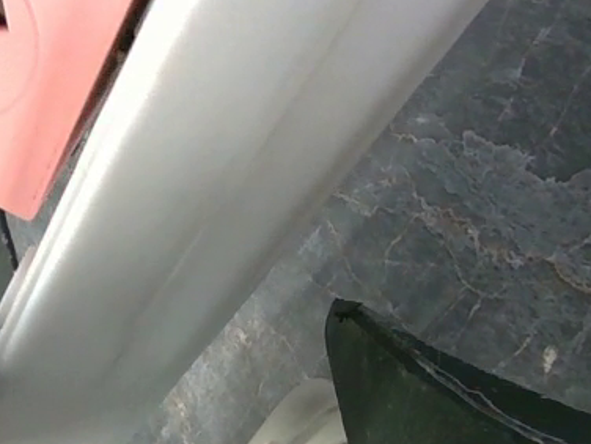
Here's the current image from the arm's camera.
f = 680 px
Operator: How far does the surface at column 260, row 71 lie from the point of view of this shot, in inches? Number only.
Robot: 3.1
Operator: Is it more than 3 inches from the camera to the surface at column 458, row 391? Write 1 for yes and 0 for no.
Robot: 1
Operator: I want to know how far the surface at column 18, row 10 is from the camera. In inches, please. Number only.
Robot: 3.5
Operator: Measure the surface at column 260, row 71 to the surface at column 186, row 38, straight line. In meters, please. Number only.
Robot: 0.009
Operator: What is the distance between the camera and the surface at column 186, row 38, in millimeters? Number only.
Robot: 75
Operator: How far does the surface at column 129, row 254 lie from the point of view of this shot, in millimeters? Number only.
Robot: 90
